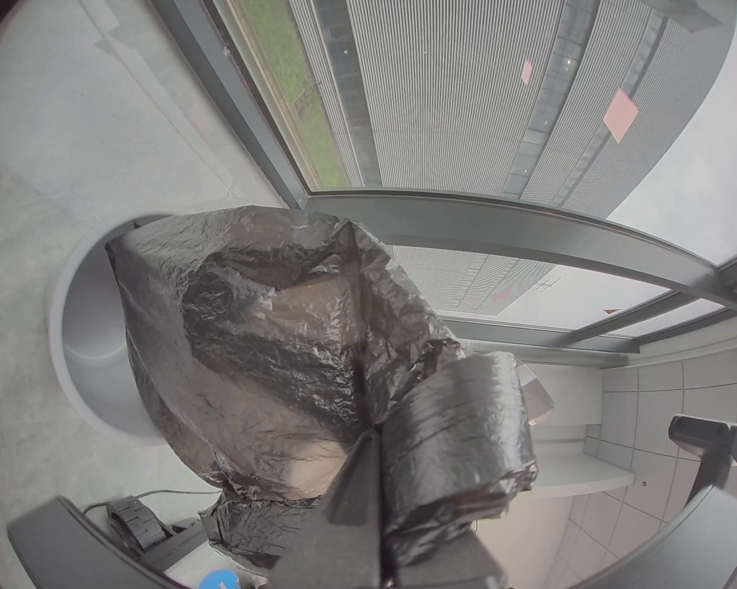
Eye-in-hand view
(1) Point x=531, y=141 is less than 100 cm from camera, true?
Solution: yes
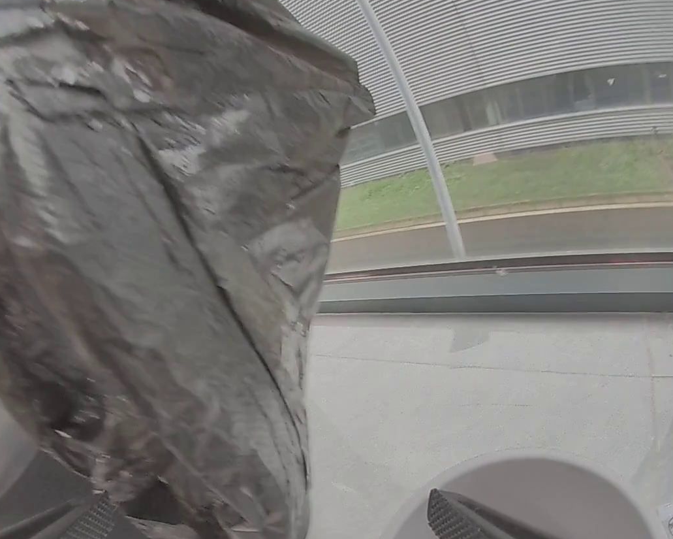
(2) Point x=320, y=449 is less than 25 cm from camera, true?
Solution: no
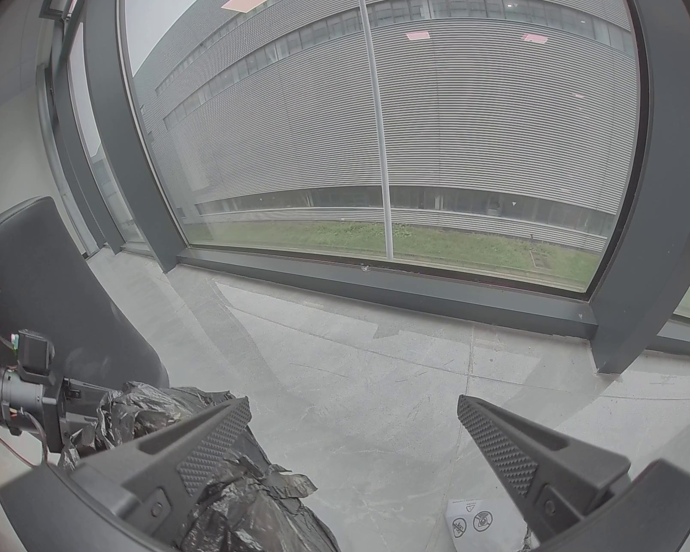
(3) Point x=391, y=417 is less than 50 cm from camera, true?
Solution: yes
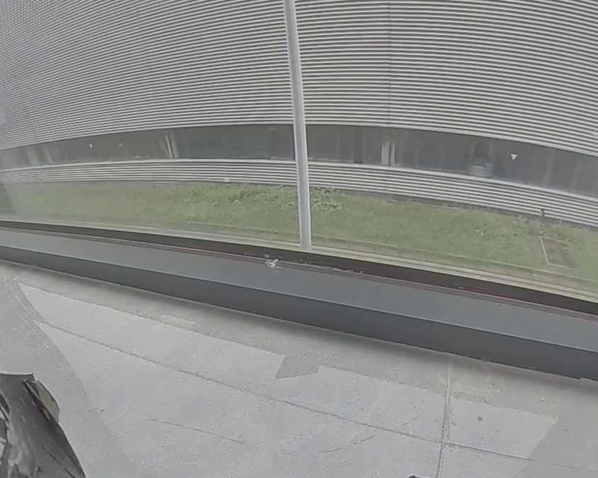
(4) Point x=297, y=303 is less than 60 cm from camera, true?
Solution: yes
